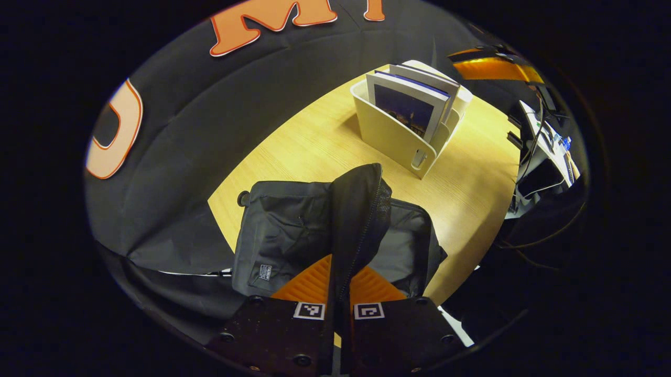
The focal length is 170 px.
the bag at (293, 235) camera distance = 329 mm
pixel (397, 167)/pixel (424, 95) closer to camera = Pixel (424, 95)
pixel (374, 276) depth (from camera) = 102 mm
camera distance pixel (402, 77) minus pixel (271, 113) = -254 mm
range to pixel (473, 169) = 380 mm
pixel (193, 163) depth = 366 mm
